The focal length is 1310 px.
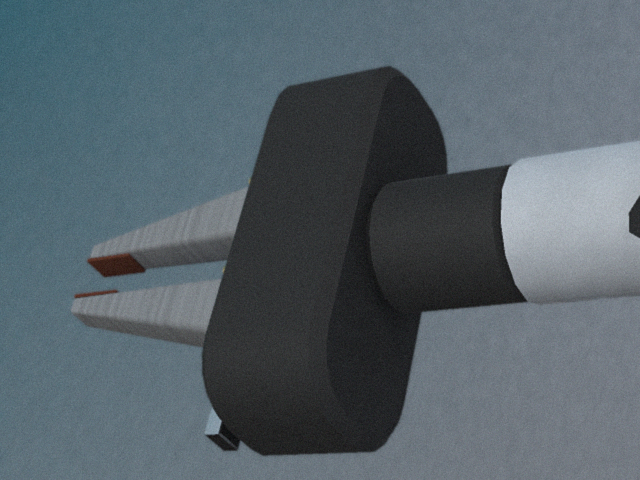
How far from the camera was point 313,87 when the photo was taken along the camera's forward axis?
0.425m

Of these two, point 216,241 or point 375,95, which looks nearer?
point 375,95

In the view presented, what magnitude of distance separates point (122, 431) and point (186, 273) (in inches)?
12.70

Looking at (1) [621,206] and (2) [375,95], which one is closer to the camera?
(1) [621,206]

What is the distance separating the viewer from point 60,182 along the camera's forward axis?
2260 millimetres

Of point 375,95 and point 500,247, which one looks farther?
point 375,95

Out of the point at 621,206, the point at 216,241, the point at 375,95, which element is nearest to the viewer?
the point at 621,206

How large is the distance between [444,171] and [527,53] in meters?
2.154

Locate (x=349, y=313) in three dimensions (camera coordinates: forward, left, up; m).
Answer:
(0.377, -0.008, -0.021)

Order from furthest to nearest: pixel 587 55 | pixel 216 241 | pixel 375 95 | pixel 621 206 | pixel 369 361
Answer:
1. pixel 587 55
2. pixel 216 241
3. pixel 375 95
4. pixel 369 361
5. pixel 621 206

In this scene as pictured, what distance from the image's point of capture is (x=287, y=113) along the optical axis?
422mm

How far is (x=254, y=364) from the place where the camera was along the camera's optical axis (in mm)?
371

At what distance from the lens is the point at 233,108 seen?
240.9 cm

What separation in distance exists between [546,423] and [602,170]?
159.8 centimetres

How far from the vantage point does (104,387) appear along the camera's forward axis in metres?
1.942

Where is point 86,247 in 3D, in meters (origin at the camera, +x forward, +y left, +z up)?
(2.149, 0.382, -0.012)

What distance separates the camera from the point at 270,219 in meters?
0.397

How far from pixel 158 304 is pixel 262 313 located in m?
0.067

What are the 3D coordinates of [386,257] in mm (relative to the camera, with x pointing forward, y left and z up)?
(383, -19, -5)

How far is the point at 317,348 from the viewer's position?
14.29 inches

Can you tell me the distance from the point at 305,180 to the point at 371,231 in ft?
0.093

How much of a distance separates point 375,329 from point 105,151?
197.8cm

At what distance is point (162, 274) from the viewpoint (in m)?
2.108
